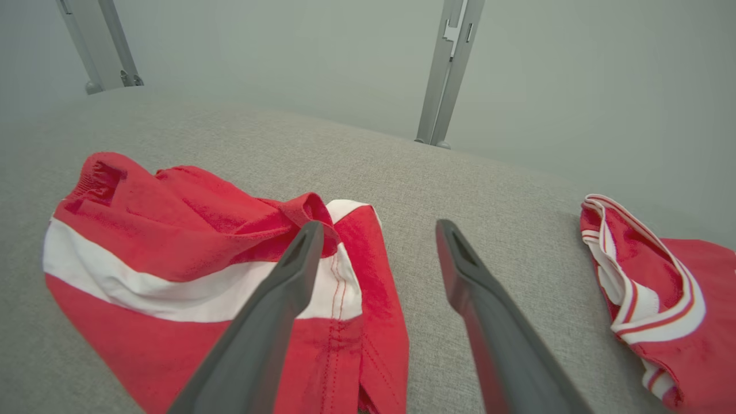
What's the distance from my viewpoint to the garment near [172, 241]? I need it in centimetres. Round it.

19 centimetres from the camera.

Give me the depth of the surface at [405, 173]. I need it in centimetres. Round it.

Its depth is about 34 centimetres.

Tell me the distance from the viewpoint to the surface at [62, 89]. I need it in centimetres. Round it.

Roughly 68 centimetres.

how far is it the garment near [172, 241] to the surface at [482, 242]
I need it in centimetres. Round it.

Somewhere around 25 centimetres.

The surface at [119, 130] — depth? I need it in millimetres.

About 362 millimetres.

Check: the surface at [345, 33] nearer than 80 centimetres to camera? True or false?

true

